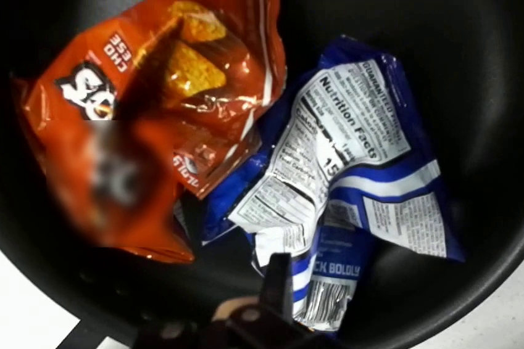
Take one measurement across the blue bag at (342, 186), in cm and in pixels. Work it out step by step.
Actual size ≈ 10.2 cm
Edge pixels: (265, 122), (423, 254)
Apparent size = √((423 - 265)² + (254 - 122)²) = 206 px
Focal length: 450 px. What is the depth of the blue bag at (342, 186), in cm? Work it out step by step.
Distance from the camera = focal length × actual size / apparent size = 450 × 10.2 / 206 = 22.3 cm
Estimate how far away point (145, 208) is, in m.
0.213
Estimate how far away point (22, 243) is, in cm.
21.6
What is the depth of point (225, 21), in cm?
18.8
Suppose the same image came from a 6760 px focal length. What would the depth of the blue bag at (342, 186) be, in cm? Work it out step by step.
Distance from the camera = focal length × actual size / apparent size = 6760 × 10.2 / 206 = 334.7 cm
